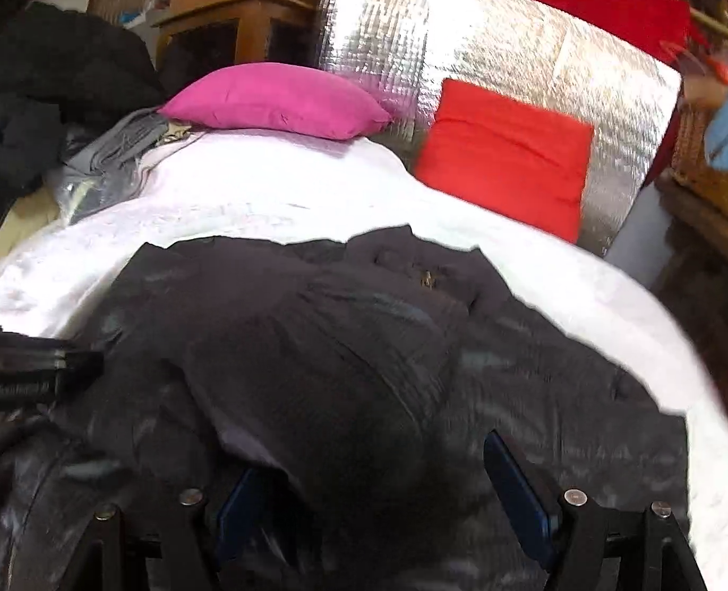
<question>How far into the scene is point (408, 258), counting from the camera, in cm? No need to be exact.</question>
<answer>31</answer>
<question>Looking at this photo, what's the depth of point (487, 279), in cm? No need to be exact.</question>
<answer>30</answer>
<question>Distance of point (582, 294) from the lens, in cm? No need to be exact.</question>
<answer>37</answer>
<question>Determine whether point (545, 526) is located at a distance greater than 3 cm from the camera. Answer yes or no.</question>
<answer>Yes.</answer>
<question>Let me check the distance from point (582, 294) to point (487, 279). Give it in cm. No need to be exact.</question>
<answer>19</answer>
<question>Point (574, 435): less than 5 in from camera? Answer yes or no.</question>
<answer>No.</answer>
